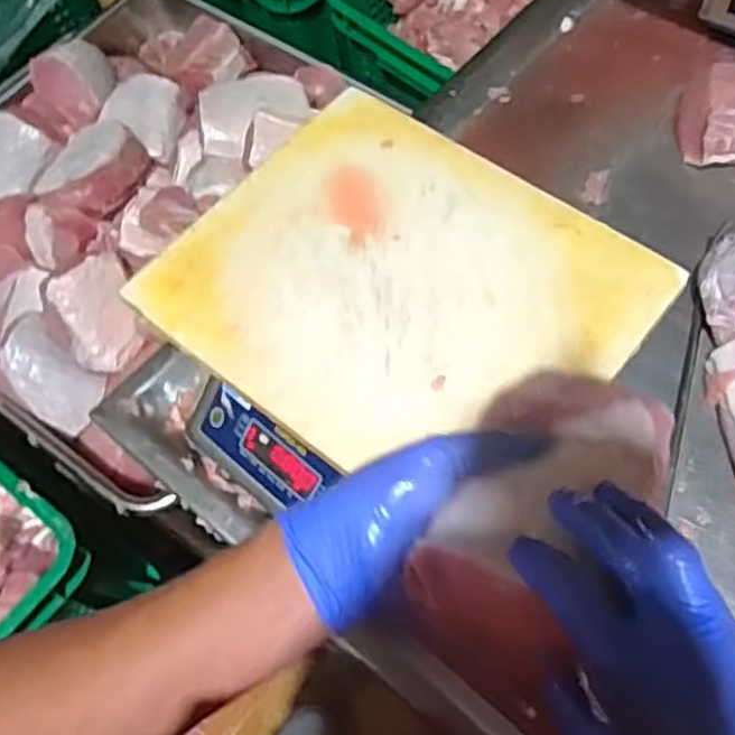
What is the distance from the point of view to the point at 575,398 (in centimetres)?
46.0

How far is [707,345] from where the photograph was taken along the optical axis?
73.8 centimetres

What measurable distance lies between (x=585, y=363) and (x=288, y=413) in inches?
9.08

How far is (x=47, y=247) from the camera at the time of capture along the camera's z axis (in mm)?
1070

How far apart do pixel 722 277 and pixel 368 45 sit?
0.656 m

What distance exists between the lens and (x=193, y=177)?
1.043 m

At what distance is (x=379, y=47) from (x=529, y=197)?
1.836 ft

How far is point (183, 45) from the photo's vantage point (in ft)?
4.158

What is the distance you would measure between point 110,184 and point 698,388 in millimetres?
761

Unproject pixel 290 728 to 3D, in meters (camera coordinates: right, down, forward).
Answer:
(-0.124, 0.614, 1.359)

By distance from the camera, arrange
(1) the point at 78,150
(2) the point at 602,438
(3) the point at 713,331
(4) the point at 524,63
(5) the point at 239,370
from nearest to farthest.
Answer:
(2) the point at 602,438 < (5) the point at 239,370 < (3) the point at 713,331 < (4) the point at 524,63 < (1) the point at 78,150

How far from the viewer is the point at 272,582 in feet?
1.335

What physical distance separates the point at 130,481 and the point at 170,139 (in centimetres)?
48.3

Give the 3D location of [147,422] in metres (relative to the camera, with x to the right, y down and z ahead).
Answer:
(-0.201, 0.052, 0.758)

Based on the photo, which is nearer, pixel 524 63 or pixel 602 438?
pixel 602 438

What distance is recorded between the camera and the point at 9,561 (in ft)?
3.165

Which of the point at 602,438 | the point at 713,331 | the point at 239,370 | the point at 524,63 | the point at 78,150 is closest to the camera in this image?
the point at 602,438

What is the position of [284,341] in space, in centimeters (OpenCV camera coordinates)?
(-6.4, -2.1, 64.3)

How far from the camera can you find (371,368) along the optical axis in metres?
0.629

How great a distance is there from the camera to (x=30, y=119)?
3.758 feet

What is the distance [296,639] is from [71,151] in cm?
90.4

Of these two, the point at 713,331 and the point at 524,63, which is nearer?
the point at 713,331
